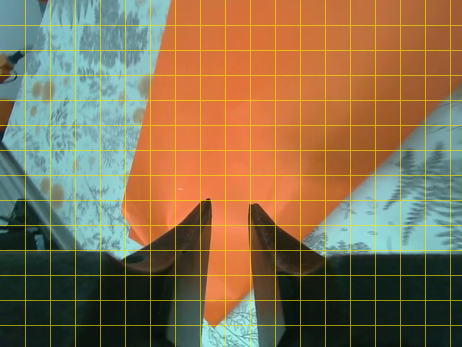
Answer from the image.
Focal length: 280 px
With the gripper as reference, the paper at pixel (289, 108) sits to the right.
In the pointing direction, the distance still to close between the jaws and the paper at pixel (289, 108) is 8.9 cm.
